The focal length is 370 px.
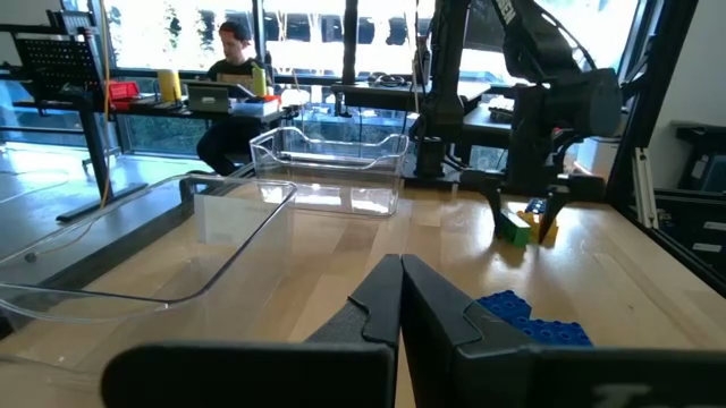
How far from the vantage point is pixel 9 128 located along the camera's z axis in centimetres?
346.5

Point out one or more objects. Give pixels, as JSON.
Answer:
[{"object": "person", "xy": [227, 78]}]

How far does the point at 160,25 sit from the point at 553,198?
397.2 cm

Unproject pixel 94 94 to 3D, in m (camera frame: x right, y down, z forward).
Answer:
(-1.505, -0.626, 2.010)

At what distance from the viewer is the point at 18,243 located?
2.136 metres

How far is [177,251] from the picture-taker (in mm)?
474

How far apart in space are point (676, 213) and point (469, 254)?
49.4cm

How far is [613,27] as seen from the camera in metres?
3.043

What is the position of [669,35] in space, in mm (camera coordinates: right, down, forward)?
(495, -281, 592)

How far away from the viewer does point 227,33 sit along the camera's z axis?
248.4 centimetres

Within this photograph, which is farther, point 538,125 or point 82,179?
point 82,179

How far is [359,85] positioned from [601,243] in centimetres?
92.2

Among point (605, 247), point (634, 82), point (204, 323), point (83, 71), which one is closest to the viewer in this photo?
point (204, 323)

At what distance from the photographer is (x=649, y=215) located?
62.5 cm

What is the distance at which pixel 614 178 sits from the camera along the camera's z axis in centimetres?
70.0

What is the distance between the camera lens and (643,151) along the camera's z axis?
2.184 feet

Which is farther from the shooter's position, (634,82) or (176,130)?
(176,130)

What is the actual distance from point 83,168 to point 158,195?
355.4 cm
